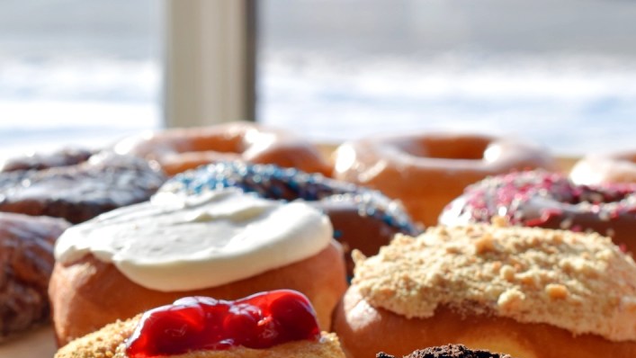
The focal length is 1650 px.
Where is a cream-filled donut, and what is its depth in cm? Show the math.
Position in the image: (192, 257)
Opposite edges: (52, 273), (333, 241)
Size in pixels = sqrt((333 - 52)^2 + (273 - 241)^2) = 283 px
Actual size ≈ 8.9 cm
Depth = focal length * actual size / size in pixels = 1650 * 8.9 / 283 = 51.9 cm
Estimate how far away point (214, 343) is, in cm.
45.1
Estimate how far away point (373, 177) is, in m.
0.71
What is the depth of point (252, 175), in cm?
61.2
